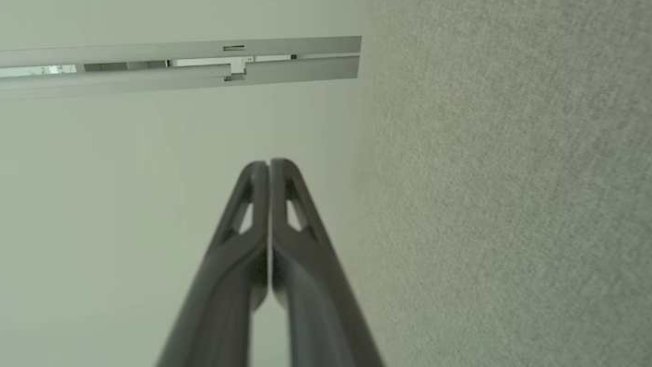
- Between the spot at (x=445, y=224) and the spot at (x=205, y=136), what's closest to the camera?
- the spot at (x=445, y=224)
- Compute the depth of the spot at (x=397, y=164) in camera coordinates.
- 0.385 meters
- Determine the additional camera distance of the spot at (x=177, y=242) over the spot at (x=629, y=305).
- 0.791 meters
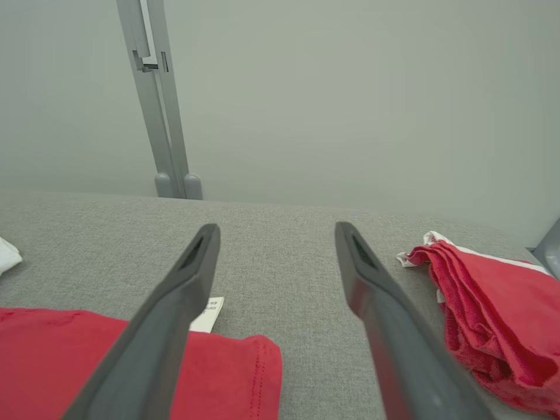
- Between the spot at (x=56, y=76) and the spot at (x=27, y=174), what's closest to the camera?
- the spot at (x=56, y=76)
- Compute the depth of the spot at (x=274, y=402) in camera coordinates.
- 0.184 meters
